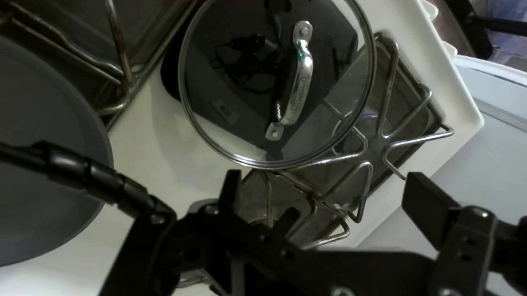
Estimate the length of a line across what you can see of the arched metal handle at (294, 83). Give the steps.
Physical size ≈ 13.2 cm
Edges: (280, 138), (310, 24)
Apparent size = sqrt((310 - 280)^2 + (138 - 24)^2) = 118 px
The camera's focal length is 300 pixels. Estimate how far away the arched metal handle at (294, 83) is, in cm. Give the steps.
Depth = focal length * physical size / apparent size = 300 * 13.2 / 118 = 33.6 cm
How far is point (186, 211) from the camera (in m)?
0.391
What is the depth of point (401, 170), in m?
0.487
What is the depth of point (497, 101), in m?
0.529
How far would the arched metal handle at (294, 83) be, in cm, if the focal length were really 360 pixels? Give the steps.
Depth = focal length * physical size / apparent size = 360 * 13.2 / 118 = 40.3 cm
